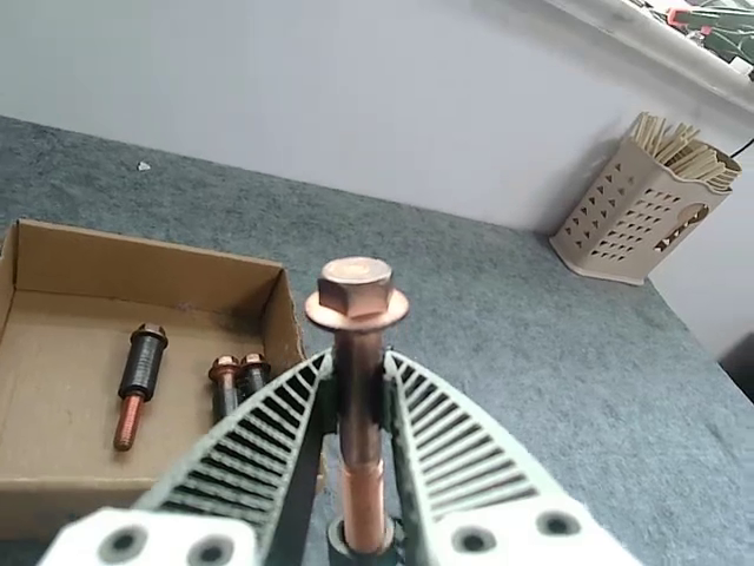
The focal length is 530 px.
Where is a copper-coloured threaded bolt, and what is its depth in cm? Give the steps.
Position in the image: (132, 403)
Edges: (121, 451), (134, 394)
Apparent size = √((134 - 121)² + (451 - 394)²) = 58 px
True size ≈ 3.0 cm
Depth = focal length · true size / apparent size = 530 · 3.0 / 58 = 27.4 cm
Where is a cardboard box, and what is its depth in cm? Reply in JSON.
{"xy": [79, 289], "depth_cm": 31.7}
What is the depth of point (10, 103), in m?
0.406
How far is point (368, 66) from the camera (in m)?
0.471
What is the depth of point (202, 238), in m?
0.411
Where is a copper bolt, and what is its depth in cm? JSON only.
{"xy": [355, 303], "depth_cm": 11.2}
